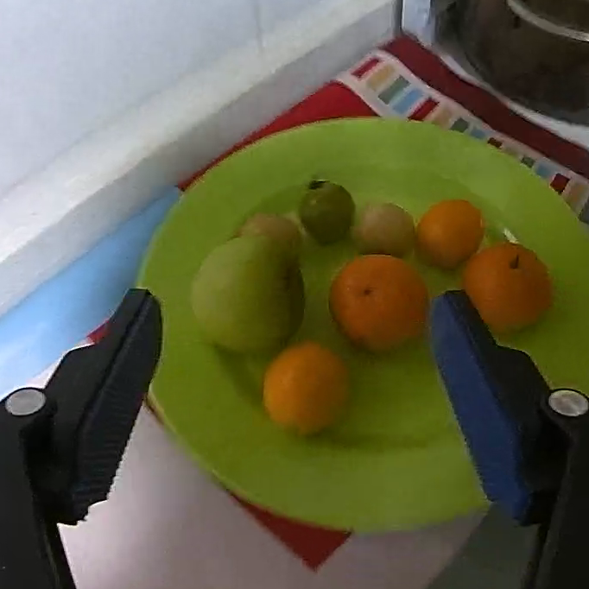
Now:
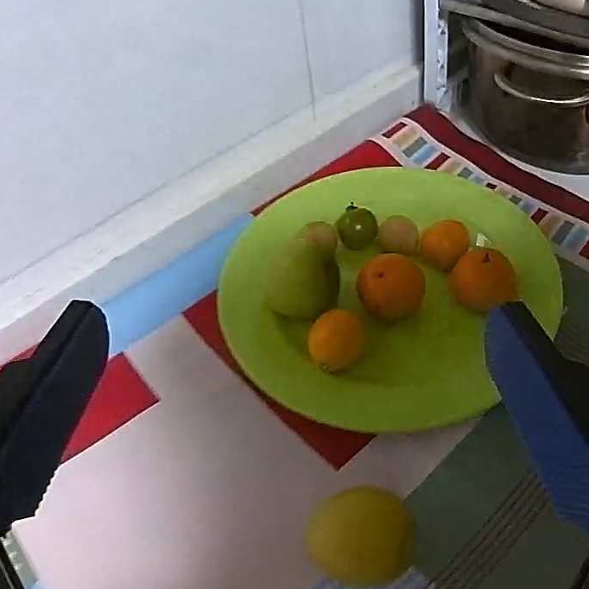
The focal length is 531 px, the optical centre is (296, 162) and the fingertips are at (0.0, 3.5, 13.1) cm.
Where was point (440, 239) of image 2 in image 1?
[443, 229]
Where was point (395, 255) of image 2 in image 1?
[384, 257]
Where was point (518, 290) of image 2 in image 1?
[556, 305]
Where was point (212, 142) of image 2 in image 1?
[121, 89]
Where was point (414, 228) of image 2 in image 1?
[407, 216]
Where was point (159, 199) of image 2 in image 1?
[53, 172]
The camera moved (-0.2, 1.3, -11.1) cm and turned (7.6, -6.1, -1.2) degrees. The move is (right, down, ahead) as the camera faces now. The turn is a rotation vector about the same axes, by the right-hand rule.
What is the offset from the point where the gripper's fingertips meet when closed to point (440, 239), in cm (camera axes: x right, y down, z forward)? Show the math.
Same point in image 1: (443, 229)
Lens distortion: small
Corrected for the turn = (443, 229) rotated by (-7.6, 6.1, 1.2) degrees = (509, 310)
Disparity in y = 310 - 239 = 71 px
Pixels from centre = 310 - 162 = 148 px
Depth = (focal length * move down - pixels from centre * move ahead) / disparity = (531 * 1.3 - 148 * (-11.1)) / 71 = (690.3 - (-1642.8)) / 71 = 2333.1 / 71 = 32.9 cm
Right of the camera ≈ 9.2 cm
Down from the camera ≈ 4.9 cm
Offset = (right, down, depth) - fingertips = (9.2, 4.9, 32.9) - (0.0, 3.5, 13.1) = (9.2, 1.4, 19.8) cm
Would closing now pinch that exact spot? no
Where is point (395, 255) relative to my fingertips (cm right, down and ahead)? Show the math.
Same point in image 1: (384, 257)
Lens distortion: small
Corrected for the turn = (384, 257) rotated by (-7.6, 6.1, 1.2) degrees = (445, 338)
Disparity in y = 338 - 255 = 83 px
Pixels from centre = 338 - 162 = 176 px
Depth = (focal length * move down - pixels from centre * move ahead) / disparity = (531 * 1.3 - 176 * (-11.1)) / 83 = (690.3 - (-1953.6)) / 83 = 2643.9 / 83 = 31.9 cm
Right of the camera ≈ 6.1 cm
Down from the camera ≈ 5.7 cm
Offset = (right, down, depth) - fingertips = (6.1, 5.7, 31.9) - (0.0, 3.5, 13.1) = (6.1, 2.2, 18.8) cm
Would closing now pinch that exact spot? no
